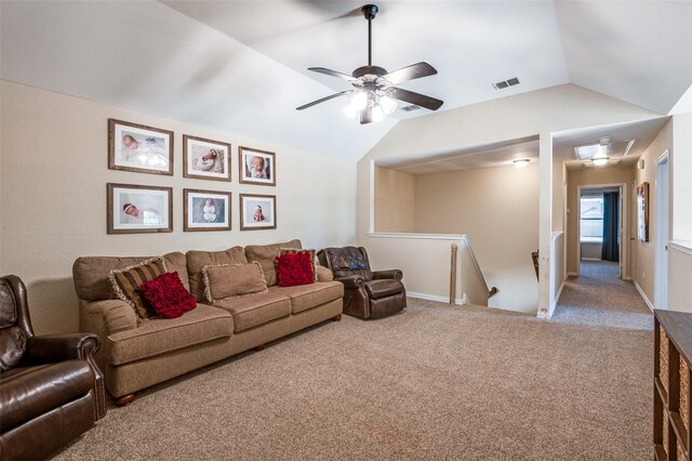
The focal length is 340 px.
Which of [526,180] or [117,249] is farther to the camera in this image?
[526,180]

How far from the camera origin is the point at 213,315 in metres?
2.87

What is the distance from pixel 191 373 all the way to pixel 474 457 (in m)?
2.23

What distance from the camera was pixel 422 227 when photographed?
26.6 ft

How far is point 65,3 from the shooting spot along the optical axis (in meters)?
2.37

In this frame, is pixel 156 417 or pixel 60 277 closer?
pixel 156 417

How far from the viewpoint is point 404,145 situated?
5535 mm

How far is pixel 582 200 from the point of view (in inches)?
439

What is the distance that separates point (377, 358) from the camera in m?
3.10

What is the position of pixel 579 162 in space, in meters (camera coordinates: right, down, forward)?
(4.57, -1.33, 6.62)

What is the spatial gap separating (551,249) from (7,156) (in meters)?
5.75

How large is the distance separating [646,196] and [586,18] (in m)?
3.66

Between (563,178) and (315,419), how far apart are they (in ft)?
21.9

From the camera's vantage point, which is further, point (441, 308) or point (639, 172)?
point (639, 172)

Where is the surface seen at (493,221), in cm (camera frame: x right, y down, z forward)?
(317, -20, 724)

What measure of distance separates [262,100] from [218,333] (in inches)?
106

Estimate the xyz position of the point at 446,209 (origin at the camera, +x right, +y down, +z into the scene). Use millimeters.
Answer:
(2311, -487, 7789)

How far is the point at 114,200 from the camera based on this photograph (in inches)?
128

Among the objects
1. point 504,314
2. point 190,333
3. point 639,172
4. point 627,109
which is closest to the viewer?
point 190,333

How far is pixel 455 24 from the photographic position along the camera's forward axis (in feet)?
9.28

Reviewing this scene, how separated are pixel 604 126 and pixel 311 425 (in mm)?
4402

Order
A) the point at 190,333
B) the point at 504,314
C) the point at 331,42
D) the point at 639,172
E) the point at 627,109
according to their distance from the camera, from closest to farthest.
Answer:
the point at 190,333 → the point at 331,42 → the point at 627,109 → the point at 504,314 → the point at 639,172

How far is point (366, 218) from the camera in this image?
614 centimetres
